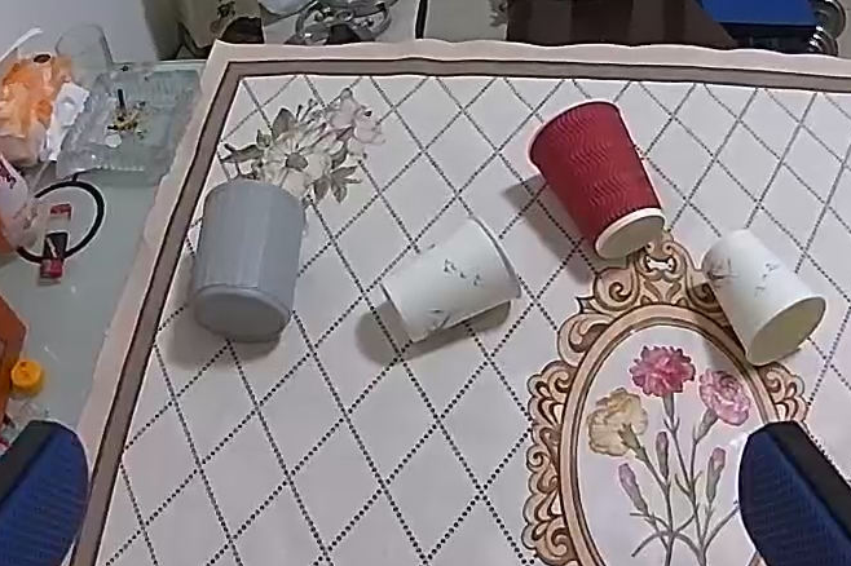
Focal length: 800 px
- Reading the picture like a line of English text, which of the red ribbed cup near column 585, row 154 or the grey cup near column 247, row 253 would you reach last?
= the red ribbed cup
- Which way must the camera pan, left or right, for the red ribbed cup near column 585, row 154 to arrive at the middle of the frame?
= right
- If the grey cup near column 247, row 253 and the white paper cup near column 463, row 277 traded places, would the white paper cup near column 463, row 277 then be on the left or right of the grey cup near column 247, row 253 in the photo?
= left
